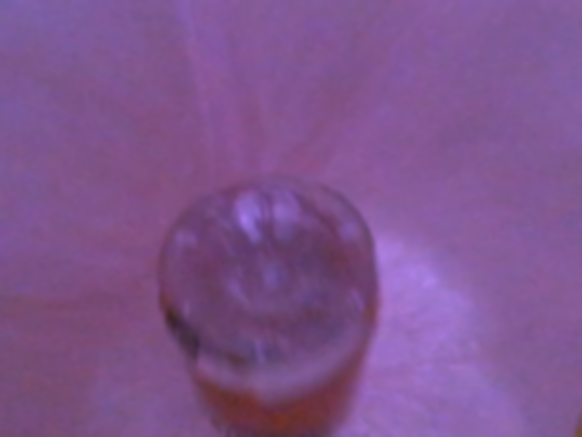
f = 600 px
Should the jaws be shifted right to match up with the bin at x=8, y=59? no
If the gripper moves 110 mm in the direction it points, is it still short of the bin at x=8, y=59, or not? yes
